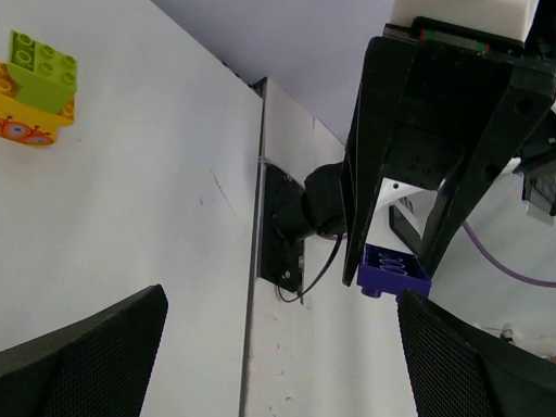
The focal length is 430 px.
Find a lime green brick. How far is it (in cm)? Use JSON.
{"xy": [43, 73], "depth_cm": 31.4}
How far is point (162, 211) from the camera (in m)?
0.480
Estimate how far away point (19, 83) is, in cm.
31.5
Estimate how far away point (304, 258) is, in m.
0.660
